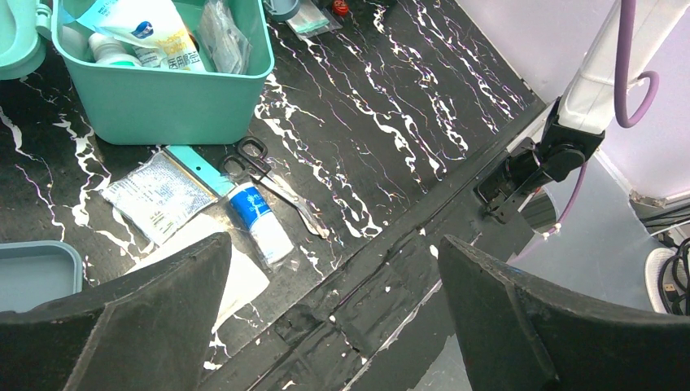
**Question:** Would you mind estimating how wide the blue-and-white plastic packet at column 247, row 203 is?
**Answer:** 0.029m

**Question:** How far are the teal-green rounded plastic box at column 150, row 105 and the blue-and-white plastic packet at column 247, row 203 from each other?
**Answer:** 0.122m

**Question:** Roughly how long would you say the blue-and-white plastic packet at column 247, row 203 is?
**Answer:** 0.091m

**Question:** I want to know how far the blue-and-white plastic packet at column 247, row 203 is from the camera.
**Answer:** 0.351m

